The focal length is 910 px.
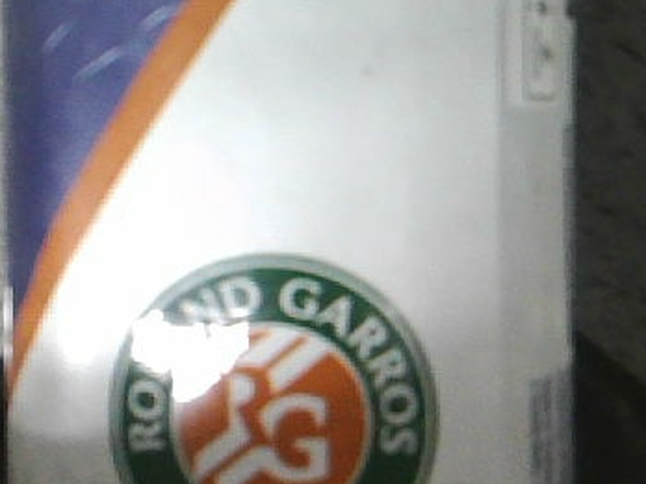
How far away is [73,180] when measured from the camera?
9.1cm

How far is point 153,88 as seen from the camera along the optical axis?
3.46 inches

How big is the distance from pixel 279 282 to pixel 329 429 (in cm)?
1.5

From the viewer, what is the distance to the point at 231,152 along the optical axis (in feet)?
0.287

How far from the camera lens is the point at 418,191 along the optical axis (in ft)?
0.294

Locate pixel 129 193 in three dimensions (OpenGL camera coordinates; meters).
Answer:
(-0.019, 0.005, -0.089)

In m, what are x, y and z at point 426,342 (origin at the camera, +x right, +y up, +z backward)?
(0.010, -0.010, -0.091)

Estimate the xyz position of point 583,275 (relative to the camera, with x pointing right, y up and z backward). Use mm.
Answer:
(43, -5, -155)

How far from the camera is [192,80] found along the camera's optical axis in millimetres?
87

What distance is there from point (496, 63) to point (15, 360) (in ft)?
0.188

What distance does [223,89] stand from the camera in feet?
0.285

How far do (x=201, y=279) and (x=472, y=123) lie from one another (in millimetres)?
31

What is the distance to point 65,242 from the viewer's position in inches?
3.60

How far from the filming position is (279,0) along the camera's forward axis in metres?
0.086

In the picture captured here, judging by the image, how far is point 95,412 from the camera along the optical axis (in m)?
0.090

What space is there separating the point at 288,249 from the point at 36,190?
0.028m

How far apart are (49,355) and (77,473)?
0.56 inches

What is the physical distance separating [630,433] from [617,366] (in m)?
0.016
